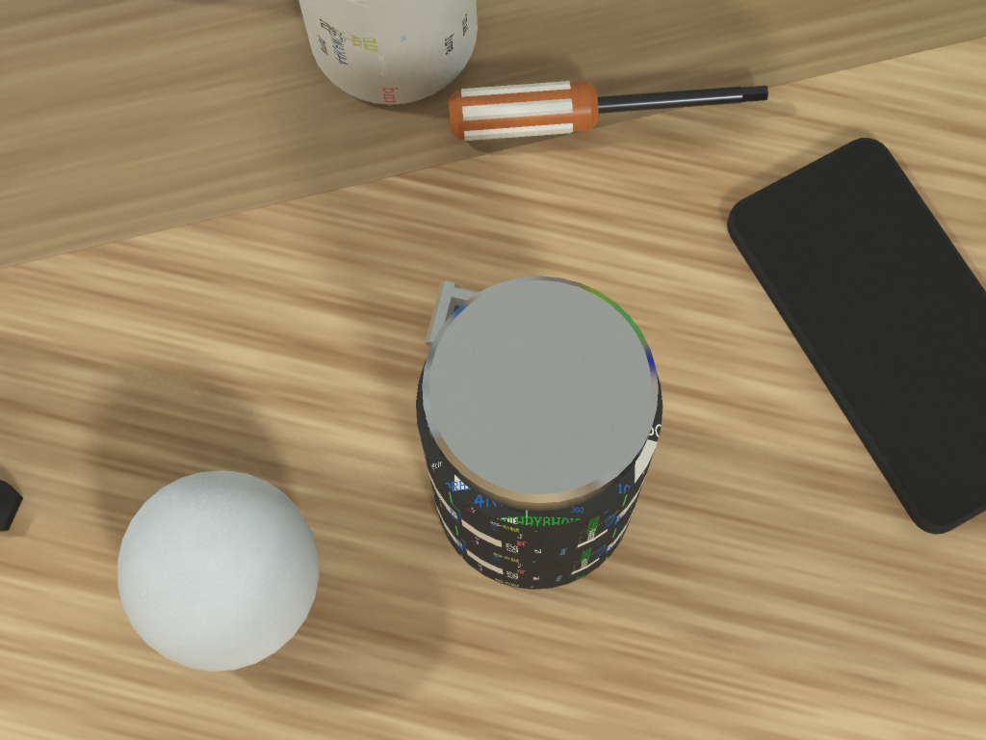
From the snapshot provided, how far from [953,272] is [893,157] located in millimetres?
50

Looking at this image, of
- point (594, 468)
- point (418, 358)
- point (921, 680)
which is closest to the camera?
point (594, 468)

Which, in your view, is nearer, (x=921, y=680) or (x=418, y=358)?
(x=921, y=680)

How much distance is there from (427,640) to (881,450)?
0.175 m

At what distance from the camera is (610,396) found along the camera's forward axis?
1.424 feet

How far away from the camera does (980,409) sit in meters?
0.569

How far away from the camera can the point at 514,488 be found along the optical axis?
427 millimetres

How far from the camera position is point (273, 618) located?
1.668 ft

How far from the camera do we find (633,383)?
1.427 ft

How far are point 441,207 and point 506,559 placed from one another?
15.9 cm

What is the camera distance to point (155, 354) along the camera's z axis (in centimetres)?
58.8

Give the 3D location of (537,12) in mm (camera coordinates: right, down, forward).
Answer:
(18, -142, 626)

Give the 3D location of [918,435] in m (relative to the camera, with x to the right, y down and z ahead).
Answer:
(0.152, 0.023, 0.566)

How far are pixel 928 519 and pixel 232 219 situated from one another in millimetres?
280

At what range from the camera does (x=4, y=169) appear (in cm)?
61.0

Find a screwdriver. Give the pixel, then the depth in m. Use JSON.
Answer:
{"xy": [566, 107], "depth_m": 0.593}

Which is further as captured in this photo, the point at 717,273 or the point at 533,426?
the point at 717,273

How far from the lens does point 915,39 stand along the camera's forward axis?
0.620 meters

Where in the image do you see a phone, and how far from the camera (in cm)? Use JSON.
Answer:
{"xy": [880, 320], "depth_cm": 57.9}
